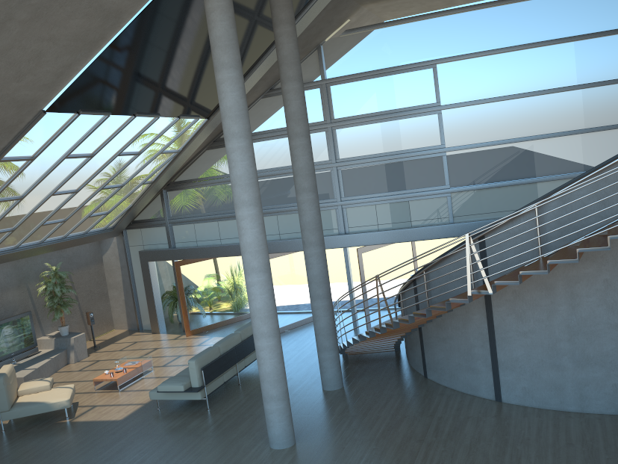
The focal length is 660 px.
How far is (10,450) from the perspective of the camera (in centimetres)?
1066

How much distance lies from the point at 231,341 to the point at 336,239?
383cm

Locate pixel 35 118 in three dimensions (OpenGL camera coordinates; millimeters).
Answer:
(-4094, 1697, -9931)

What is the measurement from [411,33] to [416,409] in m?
8.07

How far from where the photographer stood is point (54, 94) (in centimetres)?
972

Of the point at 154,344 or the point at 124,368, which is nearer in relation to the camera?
the point at 124,368

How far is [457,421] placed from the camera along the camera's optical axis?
9.47 m

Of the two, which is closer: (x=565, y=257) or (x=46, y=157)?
(x=565, y=257)

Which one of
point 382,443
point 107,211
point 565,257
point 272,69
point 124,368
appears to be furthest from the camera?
point 107,211

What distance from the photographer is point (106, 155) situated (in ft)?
42.2

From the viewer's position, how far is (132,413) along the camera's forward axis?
1168cm

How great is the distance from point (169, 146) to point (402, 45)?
5.53 meters

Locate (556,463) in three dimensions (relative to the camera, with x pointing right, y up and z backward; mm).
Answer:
(2959, -2768, -7870)

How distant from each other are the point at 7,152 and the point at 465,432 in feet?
26.2

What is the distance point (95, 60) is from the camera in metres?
9.49

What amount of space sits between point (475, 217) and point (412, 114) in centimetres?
261

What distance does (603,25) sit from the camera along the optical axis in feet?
43.9

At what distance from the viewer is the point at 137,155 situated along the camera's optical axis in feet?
45.5

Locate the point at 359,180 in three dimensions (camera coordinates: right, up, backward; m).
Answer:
(1.14, 1.16, -14.96)

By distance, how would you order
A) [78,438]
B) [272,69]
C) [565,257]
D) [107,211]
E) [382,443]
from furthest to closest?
[107,211] → [272,69] → [78,438] → [382,443] → [565,257]

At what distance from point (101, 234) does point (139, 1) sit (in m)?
9.42

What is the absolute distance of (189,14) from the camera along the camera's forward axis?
32.7 ft

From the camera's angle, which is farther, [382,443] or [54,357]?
[54,357]
